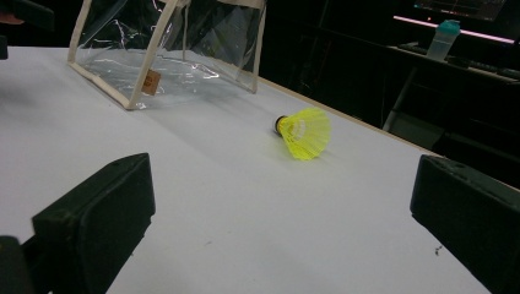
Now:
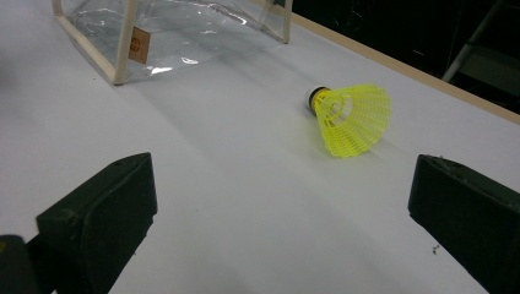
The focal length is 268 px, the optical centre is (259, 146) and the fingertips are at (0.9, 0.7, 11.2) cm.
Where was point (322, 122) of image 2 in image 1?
[286, 139]
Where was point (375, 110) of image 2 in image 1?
[320, 129]
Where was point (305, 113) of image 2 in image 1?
[273, 135]
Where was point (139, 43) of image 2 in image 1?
[151, 80]
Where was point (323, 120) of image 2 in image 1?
[286, 138]
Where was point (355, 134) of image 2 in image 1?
[308, 145]
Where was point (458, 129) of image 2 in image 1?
[377, 148]
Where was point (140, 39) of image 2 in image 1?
[152, 78]
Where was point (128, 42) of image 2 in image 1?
[143, 78]
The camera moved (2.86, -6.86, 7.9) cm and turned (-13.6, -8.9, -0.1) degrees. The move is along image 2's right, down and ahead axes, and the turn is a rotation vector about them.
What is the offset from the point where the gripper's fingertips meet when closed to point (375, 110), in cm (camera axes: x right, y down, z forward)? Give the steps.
Same point in image 1: (320, 129)
Lens distortion: small
With the camera's turn undone = (320, 129) rotated by (13.6, 8.9, 0.1) degrees = (370, 60)
Parallax in y = 60 - 110 = -50 px
Pixels from centre = 60 - 146 = -86 px
Depth = (focal length * move down - pixels from centre * move ahead) / parallax = (268 * (-6.86) - (-86) * 7.9) / (-50) = (-1838.48 - (-679.4)) / (-50) = -1159.08 / (-50) = 23.2 cm
Right of the camera = (x - centre x) * depth / focal length = (375 - 259) * 23.2 / 268 = 10.0 cm
Down from the camera = (y - centre y) * depth / focal length = (110 - 146) * 23.2 / 268 = -3.1 cm
From the fingertips = (right, down, depth) - fingertips = (10.0, -3.1, 23.2) - (0.9, 0.7, 11.2) = (9.1, -3.8, 12.0) cm
Would the fingertips close on that exact spot? no
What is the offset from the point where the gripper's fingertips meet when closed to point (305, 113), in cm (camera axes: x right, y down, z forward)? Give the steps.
Same point in image 1: (273, 135)
Lens distortion: small
With the camera's turn undone = (273, 135) rotated by (13.6, 8.9, 0.1) degrees = (317, 68)
Parallax in y = 68 - 113 = -45 px
Pixels from centre = 68 - 146 = -78 px
Depth = (focal length * move down - pixels from centre * move ahead) / parallax = (268 * (-6.86) - (-78) * 7.9) / (-45) = (-1838.48 - (-616.2)) / (-45) = -1222.28 / (-45) = 27.2 cm
Right of the camera = (x - centre x) * depth / focal length = (305 - 259) * 27.2 / 268 = 4.7 cm
Down from the camera = (y - centre y) * depth / focal length = (113 - 146) * 27.2 / 268 = -3.3 cm
From the fingertips = (right, down, depth) - fingertips = (4.7, -3.3, 27.2) - (0.9, 0.7, 11.2) = (3.8, -4.0, 16.0) cm
Would the fingertips close on that exact spot? no
